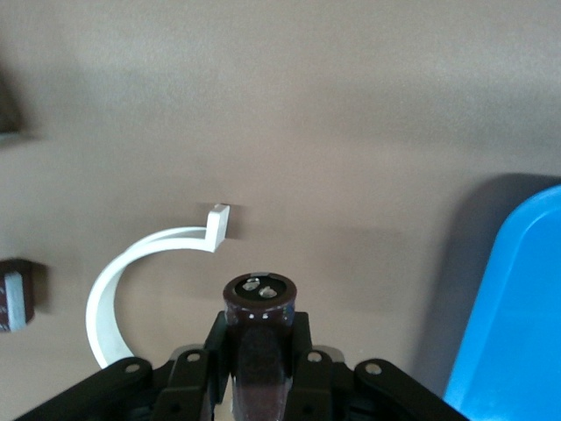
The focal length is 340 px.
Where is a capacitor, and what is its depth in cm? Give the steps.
Location: (259, 298)
Edge pixels: (232, 346), (289, 346)
Size in pixels = 289 - 232 = 57 px
Actual size ~ 2.3 cm
Distance = focal length * actual size / size in pixels = 340 * 2.3 / 57 = 13.7 cm
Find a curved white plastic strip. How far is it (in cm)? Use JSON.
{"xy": [110, 348], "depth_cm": 25.7}
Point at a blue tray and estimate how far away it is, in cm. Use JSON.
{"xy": [505, 379], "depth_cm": 25.5}
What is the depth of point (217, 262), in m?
0.24
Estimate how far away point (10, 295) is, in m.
0.24
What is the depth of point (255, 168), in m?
0.22
